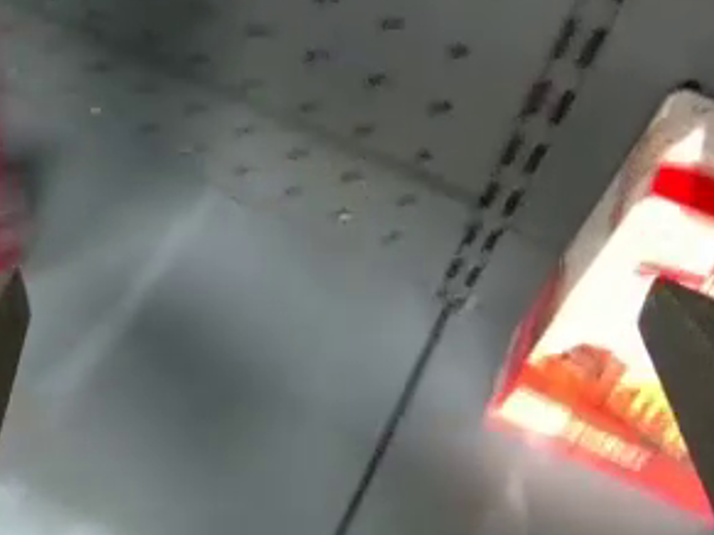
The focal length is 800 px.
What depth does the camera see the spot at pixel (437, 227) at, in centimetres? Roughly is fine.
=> 38 centimetres or so.
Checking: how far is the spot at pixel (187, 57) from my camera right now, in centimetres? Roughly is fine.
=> It's about 36 centimetres away.
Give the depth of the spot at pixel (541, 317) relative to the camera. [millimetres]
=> 330 millimetres, roughly.
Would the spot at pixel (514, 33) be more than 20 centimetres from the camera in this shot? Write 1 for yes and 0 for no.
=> 1
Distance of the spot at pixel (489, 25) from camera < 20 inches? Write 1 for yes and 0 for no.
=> 1
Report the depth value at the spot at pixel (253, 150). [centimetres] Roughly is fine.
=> About 38 centimetres from the camera.
